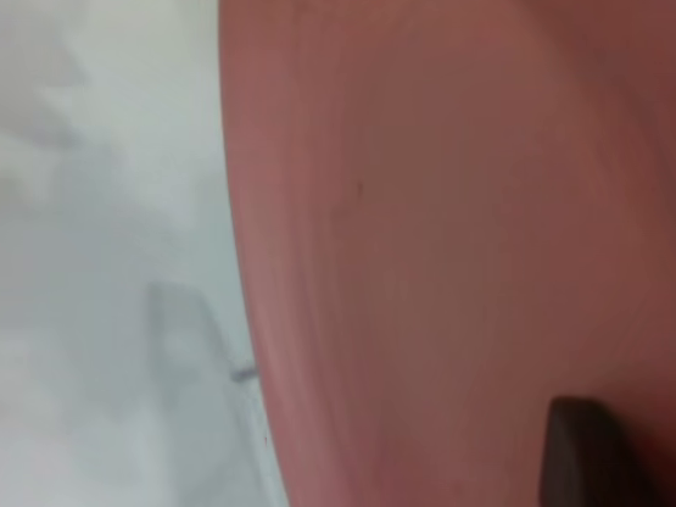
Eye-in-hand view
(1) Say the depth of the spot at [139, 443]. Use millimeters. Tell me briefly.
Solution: 351 millimetres.
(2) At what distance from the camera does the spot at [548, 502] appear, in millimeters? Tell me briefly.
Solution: 123 millimetres, roughly.
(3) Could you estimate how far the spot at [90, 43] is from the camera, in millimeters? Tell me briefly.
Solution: That's 435 millimetres.
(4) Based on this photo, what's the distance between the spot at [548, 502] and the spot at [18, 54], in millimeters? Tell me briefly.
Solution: The distance is about 394 millimetres.
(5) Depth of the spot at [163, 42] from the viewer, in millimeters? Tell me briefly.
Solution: Roughly 452 millimetres from the viewpoint.
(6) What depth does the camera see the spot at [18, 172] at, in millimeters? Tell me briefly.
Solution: Roughly 389 millimetres from the viewpoint.
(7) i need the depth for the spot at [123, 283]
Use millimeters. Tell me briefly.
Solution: Around 381 millimetres.
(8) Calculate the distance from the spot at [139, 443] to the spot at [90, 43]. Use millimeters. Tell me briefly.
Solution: It's about 233 millimetres.
